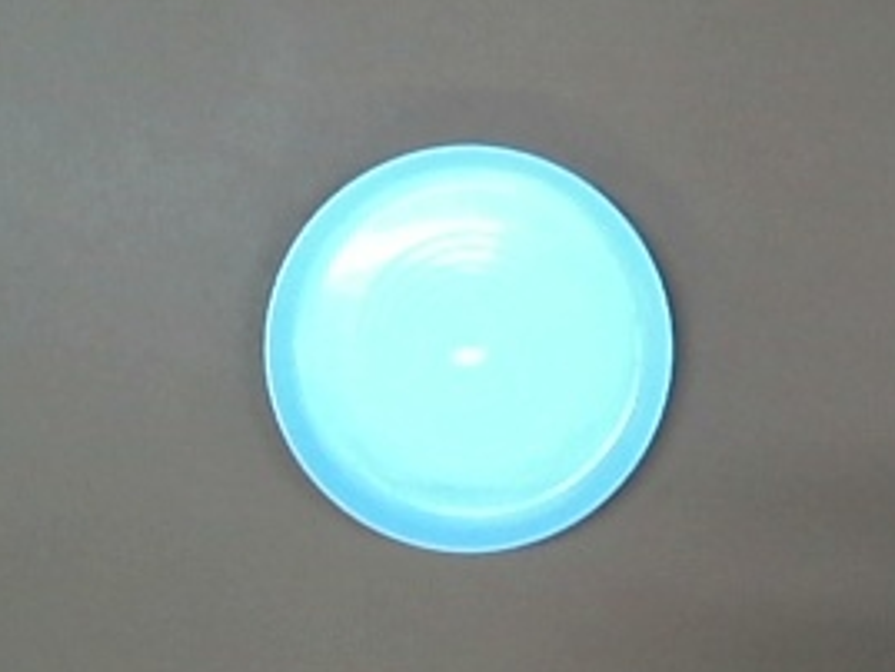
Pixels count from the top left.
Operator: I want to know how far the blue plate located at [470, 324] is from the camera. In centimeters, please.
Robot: about 60.0 cm
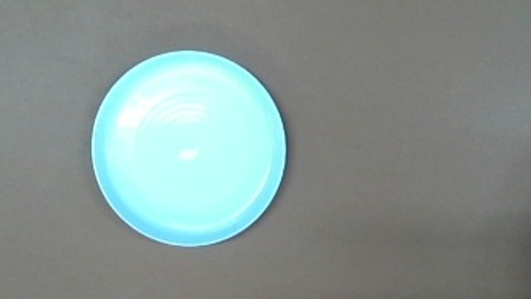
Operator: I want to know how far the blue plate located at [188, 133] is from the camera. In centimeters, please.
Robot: about 59.6 cm
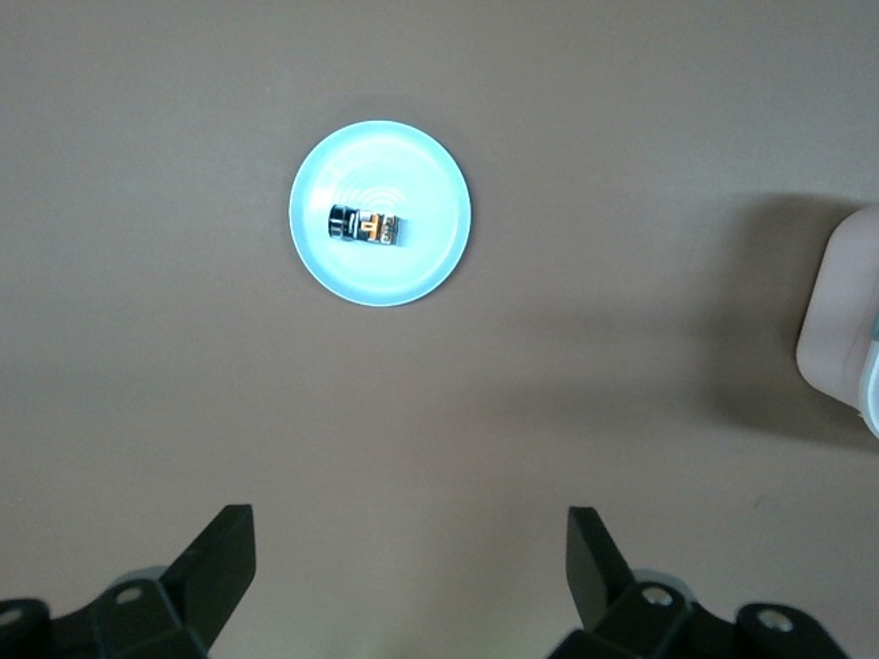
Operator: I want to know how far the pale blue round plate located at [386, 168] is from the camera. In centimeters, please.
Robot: about 54.5 cm
